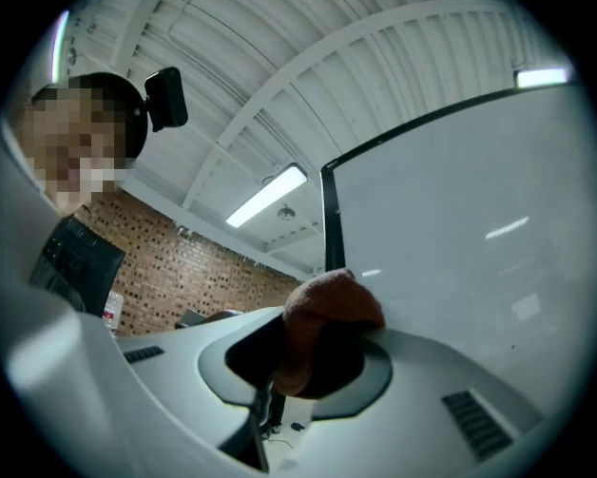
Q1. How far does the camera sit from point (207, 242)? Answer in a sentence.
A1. From the viewpoint of this photo, point (207, 242) is 195 cm away.

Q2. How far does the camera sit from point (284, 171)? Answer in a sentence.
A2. From the viewpoint of this photo, point (284, 171) is 104 cm away.

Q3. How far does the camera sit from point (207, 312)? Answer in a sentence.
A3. From the viewpoint of this photo, point (207, 312) is 165 cm away.

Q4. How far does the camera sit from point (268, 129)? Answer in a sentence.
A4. From the viewpoint of this photo, point (268, 129) is 109 cm away.

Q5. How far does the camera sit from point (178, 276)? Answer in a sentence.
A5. From the viewpoint of this photo, point (178, 276) is 150 cm away.

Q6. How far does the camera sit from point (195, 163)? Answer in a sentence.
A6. From the viewpoint of this photo, point (195, 163) is 136 cm away.

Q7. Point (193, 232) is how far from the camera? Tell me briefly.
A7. The depth at point (193, 232) is 181 cm.

